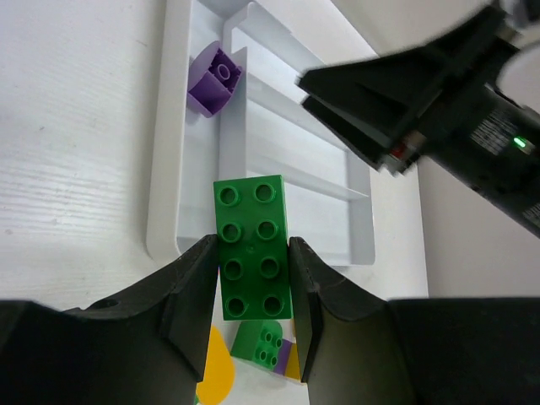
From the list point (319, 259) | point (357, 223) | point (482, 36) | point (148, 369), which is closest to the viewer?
point (148, 369)

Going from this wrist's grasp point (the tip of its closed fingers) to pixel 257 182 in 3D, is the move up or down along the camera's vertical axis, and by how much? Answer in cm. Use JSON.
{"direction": "up", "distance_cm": 2.7}

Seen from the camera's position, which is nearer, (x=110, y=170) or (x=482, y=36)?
(x=482, y=36)

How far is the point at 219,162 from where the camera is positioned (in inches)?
12.34

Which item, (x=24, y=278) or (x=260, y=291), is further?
(x=24, y=278)

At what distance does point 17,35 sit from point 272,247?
8.45 inches

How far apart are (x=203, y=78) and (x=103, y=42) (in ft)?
0.257

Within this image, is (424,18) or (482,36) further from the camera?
(424,18)

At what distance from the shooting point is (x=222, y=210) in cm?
14.8

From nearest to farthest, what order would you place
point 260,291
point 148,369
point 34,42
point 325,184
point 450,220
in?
1. point 148,369
2. point 260,291
3. point 34,42
4. point 325,184
5. point 450,220

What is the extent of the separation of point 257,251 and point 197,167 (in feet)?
0.568

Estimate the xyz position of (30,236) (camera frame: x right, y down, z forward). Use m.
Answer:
(-0.147, 0.018, 0.199)

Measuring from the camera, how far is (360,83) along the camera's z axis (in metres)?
0.219

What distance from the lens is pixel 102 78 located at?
245 mm

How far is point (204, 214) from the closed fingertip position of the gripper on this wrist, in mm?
157

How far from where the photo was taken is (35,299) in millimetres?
197

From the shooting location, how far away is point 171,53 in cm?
27.1

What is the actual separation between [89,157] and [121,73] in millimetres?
75

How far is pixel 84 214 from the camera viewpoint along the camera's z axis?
0.734 feet

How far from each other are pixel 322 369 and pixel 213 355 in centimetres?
20.7

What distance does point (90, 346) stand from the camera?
0.047 metres

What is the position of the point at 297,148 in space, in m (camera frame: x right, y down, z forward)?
(0.033, -0.074, 0.418)

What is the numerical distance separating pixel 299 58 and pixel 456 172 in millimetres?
271

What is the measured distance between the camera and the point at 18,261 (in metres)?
0.193

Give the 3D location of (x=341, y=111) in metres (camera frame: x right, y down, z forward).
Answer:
(0.046, -0.064, 0.220)

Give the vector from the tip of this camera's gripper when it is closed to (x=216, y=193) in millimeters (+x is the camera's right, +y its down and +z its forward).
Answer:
(-19, -22, 0)

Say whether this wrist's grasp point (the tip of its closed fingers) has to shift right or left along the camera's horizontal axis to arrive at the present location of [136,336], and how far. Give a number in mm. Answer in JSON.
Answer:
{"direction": "left", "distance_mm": 17}
